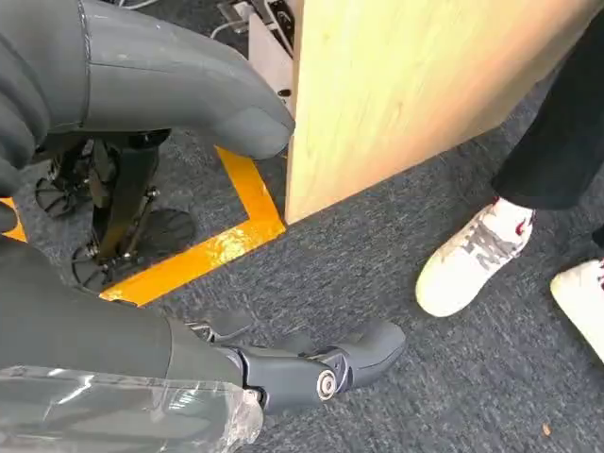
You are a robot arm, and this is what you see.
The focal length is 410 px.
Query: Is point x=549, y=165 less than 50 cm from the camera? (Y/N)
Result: N.
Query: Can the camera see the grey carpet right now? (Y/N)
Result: Y.
